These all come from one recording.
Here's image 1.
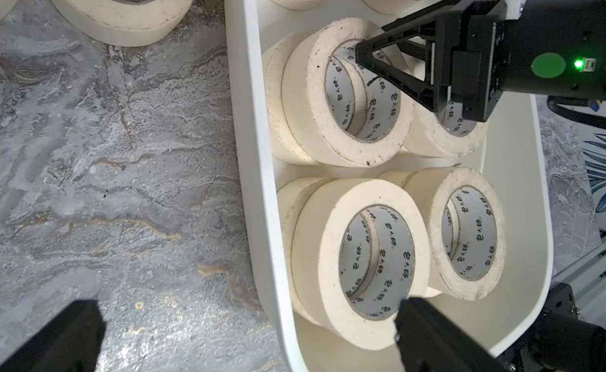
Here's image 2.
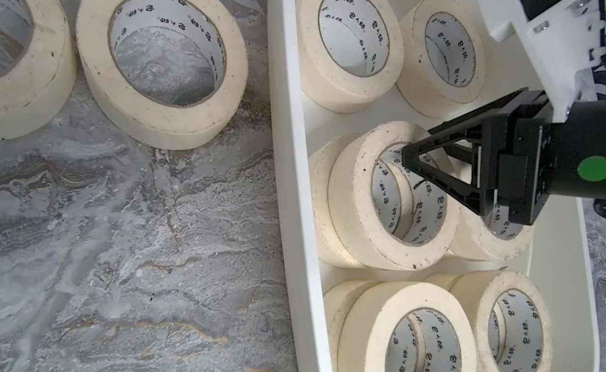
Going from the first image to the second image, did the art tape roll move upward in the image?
no

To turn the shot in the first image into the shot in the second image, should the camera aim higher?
yes

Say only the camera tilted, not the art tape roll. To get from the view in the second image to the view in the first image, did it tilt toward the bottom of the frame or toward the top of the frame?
toward the bottom of the frame

